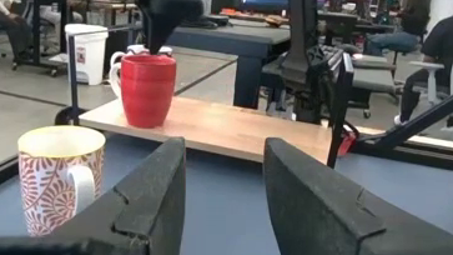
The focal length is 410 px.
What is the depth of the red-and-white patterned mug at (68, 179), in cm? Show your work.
Actual span ≈ 7.3 cm
Edge pixels: (21, 182), (101, 177)
Span in pixels = √((101 − 21)² + (182 − 177)²) = 80 px
Distance = focal length × actual span ÷ span in pixels = 410 × 7.3 ÷ 80 = 37.4 cm
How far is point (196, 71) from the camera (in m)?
4.608
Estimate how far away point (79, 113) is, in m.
0.729
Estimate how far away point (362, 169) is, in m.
0.661
